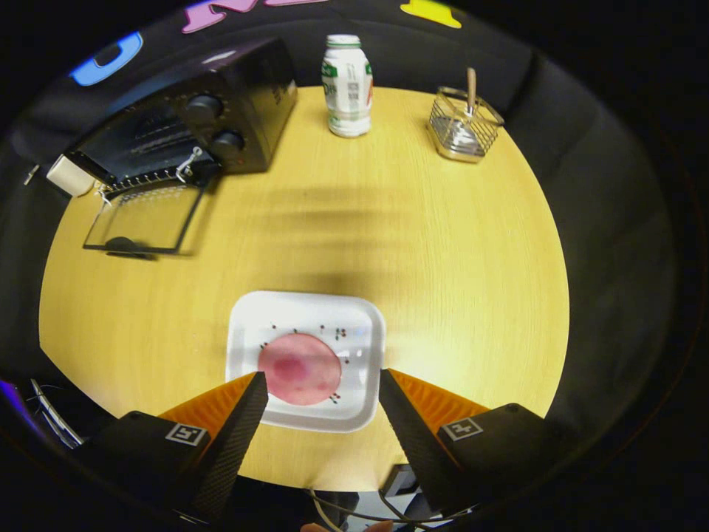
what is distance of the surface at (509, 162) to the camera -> 30.5 centimeters
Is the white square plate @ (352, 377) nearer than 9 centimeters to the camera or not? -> no
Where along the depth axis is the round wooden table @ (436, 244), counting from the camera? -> 26.1 centimeters
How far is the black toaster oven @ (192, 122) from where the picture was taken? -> 16.6 centimeters
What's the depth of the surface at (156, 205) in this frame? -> 27.7 centimeters
